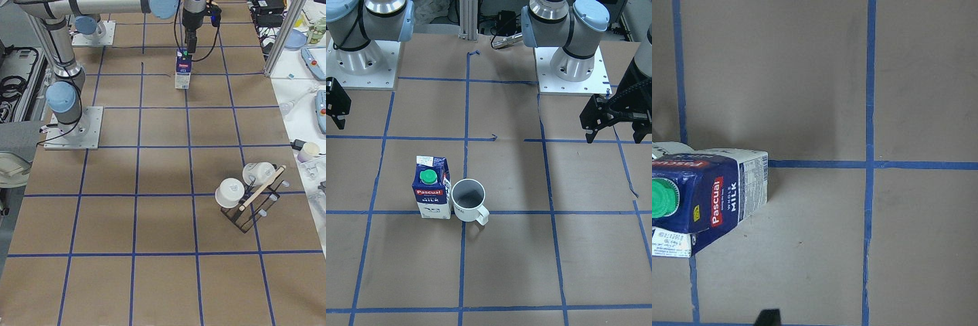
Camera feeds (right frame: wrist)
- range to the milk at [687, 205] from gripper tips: 20 cm
